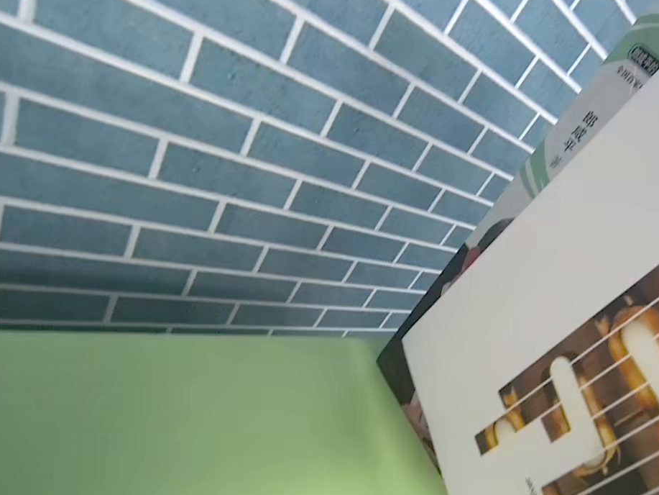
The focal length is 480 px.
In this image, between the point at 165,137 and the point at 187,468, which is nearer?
the point at 187,468

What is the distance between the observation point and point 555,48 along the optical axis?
1.744 feet

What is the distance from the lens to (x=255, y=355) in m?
0.324

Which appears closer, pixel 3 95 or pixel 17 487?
pixel 17 487

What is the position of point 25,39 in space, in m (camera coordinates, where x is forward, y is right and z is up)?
(0.364, -0.174, 0.110)

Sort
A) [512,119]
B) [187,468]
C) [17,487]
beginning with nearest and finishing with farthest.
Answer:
1. [17,487]
2. [187,468]
3. [512,119]

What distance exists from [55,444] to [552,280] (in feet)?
0.783

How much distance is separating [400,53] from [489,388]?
1.046 ft

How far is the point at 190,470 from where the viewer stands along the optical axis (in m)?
0.245

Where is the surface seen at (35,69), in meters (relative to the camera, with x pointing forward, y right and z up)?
(0.375, -0.177, 0.098)

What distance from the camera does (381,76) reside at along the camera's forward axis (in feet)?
1.542

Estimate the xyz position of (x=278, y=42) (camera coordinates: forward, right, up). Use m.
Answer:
(0.418, -0.032, 0.139)

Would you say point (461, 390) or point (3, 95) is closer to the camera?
point (461, 390)

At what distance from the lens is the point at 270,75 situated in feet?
1.416

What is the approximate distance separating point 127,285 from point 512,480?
0.413 meters

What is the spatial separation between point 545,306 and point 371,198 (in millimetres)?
352

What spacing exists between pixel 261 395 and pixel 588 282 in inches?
7.85

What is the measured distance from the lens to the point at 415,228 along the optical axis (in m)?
0.627

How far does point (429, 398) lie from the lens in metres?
0.272

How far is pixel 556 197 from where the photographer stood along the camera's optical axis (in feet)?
0.777

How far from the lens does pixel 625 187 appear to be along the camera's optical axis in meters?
0.207

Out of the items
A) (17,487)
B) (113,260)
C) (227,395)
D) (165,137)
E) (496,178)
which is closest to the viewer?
(17,487)

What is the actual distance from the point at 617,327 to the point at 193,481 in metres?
0.213
